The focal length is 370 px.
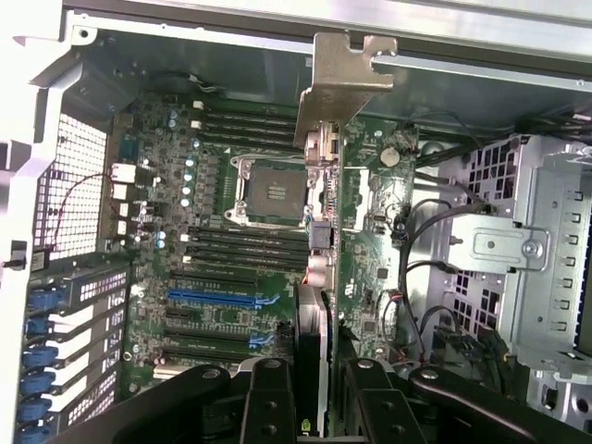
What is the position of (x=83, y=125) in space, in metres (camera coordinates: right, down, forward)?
(-0.174, -0.083, 0.298)

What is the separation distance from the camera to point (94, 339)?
0.320m

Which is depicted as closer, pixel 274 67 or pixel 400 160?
pixel 274 67

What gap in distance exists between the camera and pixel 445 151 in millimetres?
398

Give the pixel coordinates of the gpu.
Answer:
[318, 223]

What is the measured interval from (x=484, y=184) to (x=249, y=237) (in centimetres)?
24.4

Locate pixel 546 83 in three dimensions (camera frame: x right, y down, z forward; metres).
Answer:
(0.168, -0.095, 0.241)

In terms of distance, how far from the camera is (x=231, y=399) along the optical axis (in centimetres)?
9.5

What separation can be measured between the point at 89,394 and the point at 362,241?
0.960 feet

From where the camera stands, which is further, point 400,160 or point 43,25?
point 400,160

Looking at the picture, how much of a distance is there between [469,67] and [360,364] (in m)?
0.216

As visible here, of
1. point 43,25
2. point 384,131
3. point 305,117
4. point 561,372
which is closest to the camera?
point 305,117

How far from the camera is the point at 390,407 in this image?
0.082 m

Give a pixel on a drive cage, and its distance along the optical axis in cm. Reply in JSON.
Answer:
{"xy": [518, 250], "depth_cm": 30.9}

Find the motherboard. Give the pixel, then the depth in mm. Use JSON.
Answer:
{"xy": [184, 232], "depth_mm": 379}

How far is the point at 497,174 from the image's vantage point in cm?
34.3

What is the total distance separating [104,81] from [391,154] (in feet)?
0.884

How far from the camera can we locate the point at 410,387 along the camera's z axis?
10.0cm

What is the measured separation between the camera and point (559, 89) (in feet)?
0.805

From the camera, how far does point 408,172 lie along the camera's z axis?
386 mm
